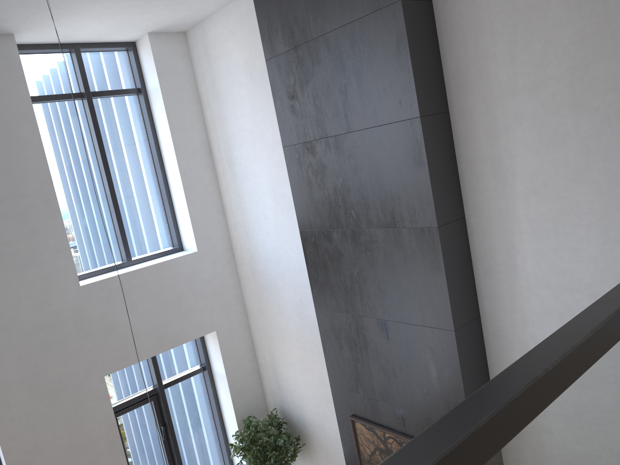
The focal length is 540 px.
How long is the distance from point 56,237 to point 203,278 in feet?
5.32

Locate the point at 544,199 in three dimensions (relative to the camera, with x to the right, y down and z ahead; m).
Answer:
(1.44, -0.20, 3.31)

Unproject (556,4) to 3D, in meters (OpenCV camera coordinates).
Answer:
(1.37, -1.27, 2.99)

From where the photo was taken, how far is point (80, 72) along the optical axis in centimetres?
559

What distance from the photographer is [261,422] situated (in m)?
5.93

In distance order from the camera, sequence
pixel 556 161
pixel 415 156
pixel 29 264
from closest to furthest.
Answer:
pixel 556 161 < pixel 415 156 < pixel 29 264

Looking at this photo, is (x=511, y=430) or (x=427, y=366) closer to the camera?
(x=511, y=430)

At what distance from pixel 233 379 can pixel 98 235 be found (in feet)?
7.41

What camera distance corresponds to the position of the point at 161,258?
6051 millimetres

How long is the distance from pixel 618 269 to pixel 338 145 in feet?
6.76

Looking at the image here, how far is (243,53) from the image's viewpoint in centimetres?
527

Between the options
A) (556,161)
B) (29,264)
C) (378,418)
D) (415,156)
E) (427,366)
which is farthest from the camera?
(29,264)

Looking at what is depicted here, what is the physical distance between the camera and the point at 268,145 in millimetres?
5312

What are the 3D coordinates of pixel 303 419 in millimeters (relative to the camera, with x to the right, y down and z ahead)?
(-79, 2110, 6065)

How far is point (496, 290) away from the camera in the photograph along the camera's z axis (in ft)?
12.2

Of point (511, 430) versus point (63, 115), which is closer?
point (511, 430)

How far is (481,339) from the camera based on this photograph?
3883 millimetres

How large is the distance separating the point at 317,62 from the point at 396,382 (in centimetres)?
256

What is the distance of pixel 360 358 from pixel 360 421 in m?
0.60

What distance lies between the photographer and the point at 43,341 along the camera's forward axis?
5.03 meters

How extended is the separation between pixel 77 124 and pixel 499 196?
438 centimetres

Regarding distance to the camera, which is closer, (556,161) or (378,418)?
(556,161)

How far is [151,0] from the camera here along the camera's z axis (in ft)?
15.5
